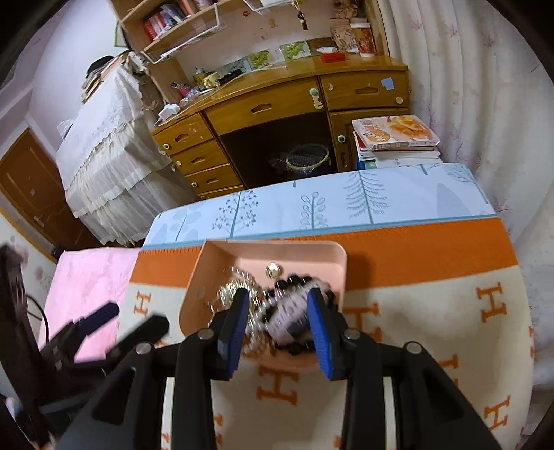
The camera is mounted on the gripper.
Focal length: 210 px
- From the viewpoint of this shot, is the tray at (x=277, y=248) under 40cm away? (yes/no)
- yes
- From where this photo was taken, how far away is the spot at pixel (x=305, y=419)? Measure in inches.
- The camera is 6.1in from the spot at pixel (x=305, y=419).
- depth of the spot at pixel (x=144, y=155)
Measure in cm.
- About 93.6cm from the camera.
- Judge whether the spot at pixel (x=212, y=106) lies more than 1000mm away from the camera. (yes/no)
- no
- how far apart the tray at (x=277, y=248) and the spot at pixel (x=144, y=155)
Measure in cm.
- roughly 111.2cm
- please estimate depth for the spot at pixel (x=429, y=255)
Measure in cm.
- Roughly 20.6cm.
